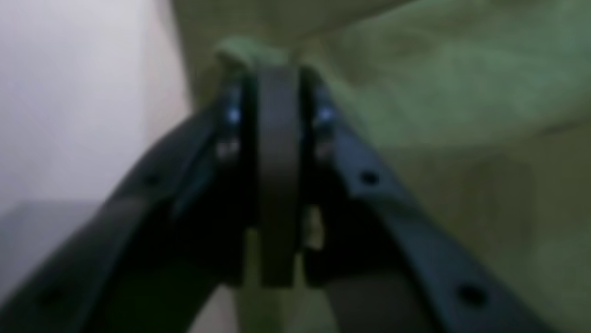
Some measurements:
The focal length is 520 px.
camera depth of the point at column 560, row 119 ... 5in
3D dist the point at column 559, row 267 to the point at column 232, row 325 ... 3in
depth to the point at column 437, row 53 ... 5in
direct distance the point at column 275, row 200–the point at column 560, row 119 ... 3in
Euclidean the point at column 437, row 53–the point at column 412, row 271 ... 3in
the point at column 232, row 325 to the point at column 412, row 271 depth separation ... 3in
